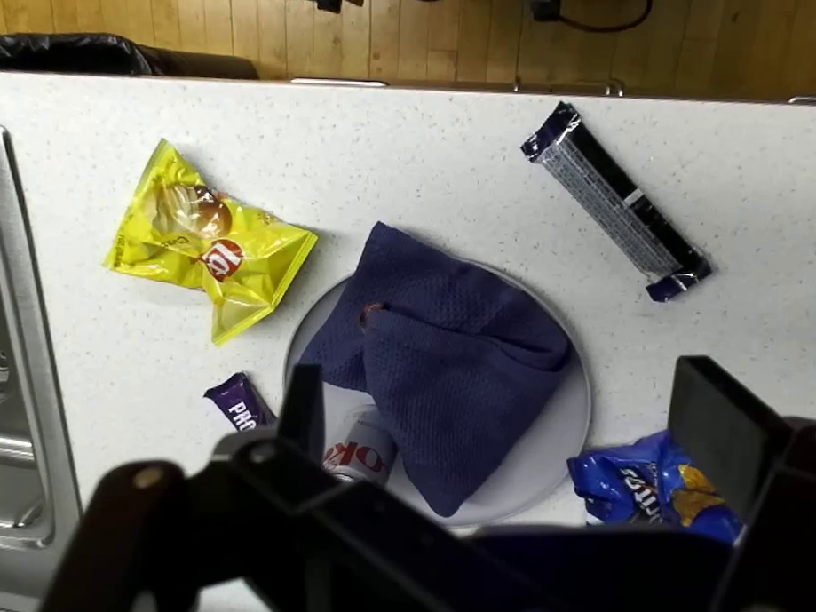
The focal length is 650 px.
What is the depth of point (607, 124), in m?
0.462
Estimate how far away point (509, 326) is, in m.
0.506
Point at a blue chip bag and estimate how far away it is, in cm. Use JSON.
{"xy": [640, 488], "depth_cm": 52.4}
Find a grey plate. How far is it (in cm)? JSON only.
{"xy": [547, 445], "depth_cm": 55.7}
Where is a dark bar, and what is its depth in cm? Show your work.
Position in the image: (626, 197)
Edges: (543, 124), (686, 289)
Size in the image = √((686 − 543)² + (289 − 124)²) = 218 px
Actual size ≈ 16.1 cm
Depth = focal length × actual size ÷ size in the image = 650 × 16.1 ÷ 218 = 48.0 cm
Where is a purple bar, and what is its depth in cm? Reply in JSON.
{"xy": [238, 402], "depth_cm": 59.1}
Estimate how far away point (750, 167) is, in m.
0.453
